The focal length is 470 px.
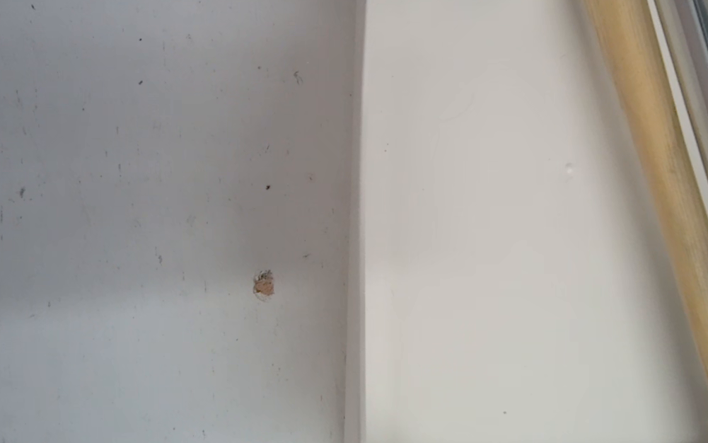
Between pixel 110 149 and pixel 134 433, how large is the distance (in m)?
0.115

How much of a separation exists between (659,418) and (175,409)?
0.250m

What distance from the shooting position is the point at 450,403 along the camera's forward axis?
236 mm

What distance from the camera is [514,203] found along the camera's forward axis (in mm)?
255

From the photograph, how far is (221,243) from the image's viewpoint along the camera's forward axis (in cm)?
22.2

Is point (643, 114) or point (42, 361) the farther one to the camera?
point (643, 114)

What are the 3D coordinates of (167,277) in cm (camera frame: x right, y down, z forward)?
(-8.3, 2.3, 21.5)

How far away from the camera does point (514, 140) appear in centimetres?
25.9

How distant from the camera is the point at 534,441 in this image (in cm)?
24.4

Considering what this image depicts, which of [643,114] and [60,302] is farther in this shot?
[643,114]

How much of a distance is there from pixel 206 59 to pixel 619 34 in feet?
0.700

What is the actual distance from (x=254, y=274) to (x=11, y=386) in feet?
0.341

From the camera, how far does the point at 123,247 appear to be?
0.212 meters

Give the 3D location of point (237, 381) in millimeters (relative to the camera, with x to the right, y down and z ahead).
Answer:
(-52, 67, 218)

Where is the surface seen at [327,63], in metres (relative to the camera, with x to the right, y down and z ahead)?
(-0.013, -0.077, 0.243)

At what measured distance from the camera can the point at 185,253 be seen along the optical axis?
218 millimetres

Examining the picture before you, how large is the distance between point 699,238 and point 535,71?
0.116 m

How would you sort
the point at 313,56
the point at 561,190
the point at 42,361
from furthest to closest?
the point at 561,190, the point at 313,56, the point at 42,361

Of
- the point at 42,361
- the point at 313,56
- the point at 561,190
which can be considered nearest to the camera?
the point at 42,361

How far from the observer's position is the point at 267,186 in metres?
0.229

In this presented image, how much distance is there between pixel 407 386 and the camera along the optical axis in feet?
0.765

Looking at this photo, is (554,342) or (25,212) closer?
(25,212)

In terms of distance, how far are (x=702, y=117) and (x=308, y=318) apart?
212 mm
